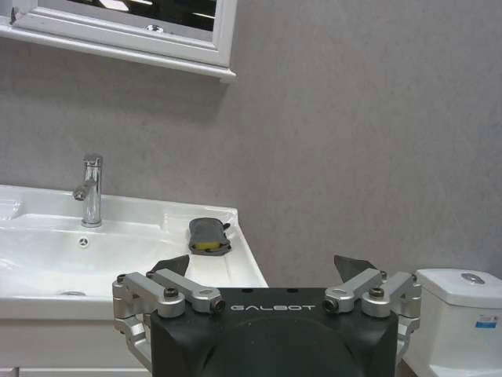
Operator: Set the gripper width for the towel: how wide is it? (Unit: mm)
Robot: 92
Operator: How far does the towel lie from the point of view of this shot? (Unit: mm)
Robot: 766
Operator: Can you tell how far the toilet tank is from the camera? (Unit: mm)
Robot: 981
